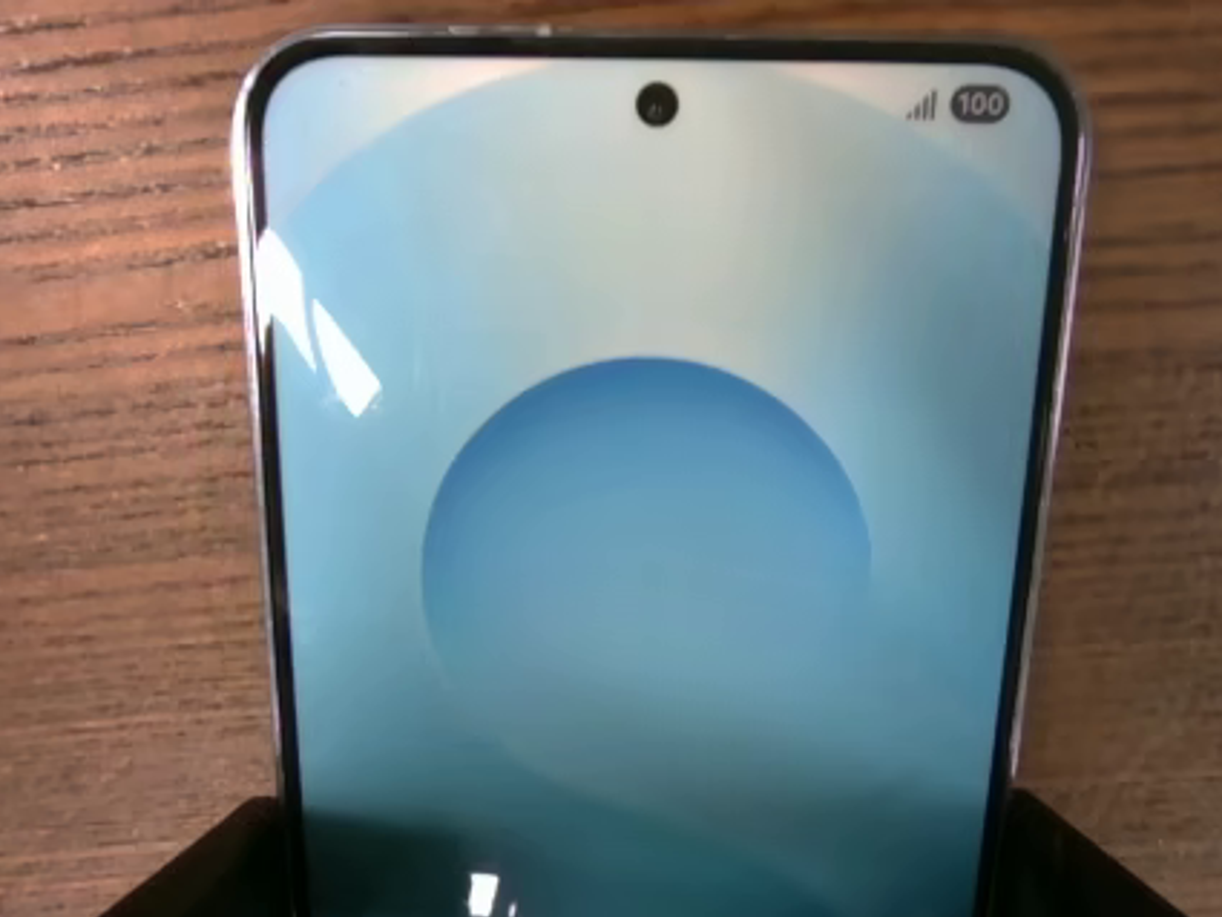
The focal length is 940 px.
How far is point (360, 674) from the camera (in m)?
0.086
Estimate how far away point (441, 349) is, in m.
0.080
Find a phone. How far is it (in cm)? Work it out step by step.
Position in the image: (659, 271)
Opposite edges: (265, 531), (1036, 531)
Span in the image = 1036 - 265 = 771 px
Actual span ≈ 6.9 cm
Distance from the camera = focal length * actual span / span in the image = 940 * 6.9 / 771 = 8.4 cm
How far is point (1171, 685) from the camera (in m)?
0.094
